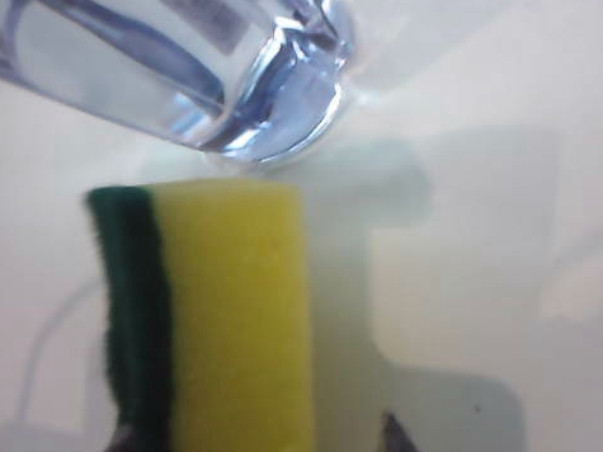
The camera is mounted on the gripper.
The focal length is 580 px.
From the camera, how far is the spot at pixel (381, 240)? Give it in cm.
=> Depth: 15.1 cm.
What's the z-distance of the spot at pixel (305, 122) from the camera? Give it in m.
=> 0.153 m or so.
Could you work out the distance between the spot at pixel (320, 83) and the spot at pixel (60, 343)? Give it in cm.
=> Looks like 11.9 cm.
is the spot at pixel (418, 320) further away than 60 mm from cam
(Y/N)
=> Y.
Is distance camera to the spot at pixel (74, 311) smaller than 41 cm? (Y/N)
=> Y.
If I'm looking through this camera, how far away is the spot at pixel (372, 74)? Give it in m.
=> The spot at pixel (372, 74) sits about 0.157 m away.
